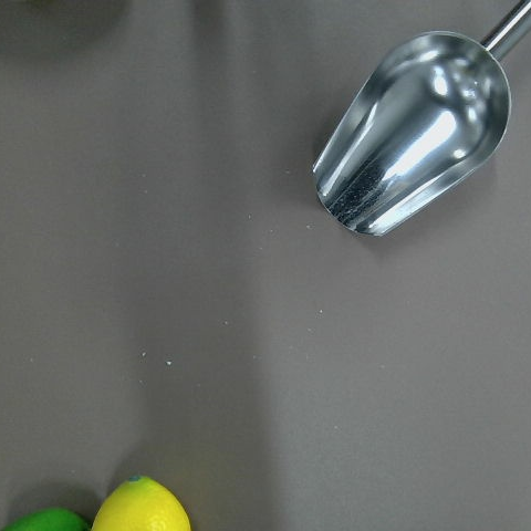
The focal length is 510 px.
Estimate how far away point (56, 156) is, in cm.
37.5
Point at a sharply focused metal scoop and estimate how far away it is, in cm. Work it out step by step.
Position in the image: (414, 134)
Edge pixels: (382, 62), (496, 147)
Size in pixels = √((496 - 382)² + (147 - 62)²) = 142 px
True size ≈ 9.6 cm
Depth = focal length · true size / size in pixels = 510 · 9.6 / 142 = 34.5 cm
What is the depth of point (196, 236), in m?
0.378
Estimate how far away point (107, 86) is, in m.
0.374
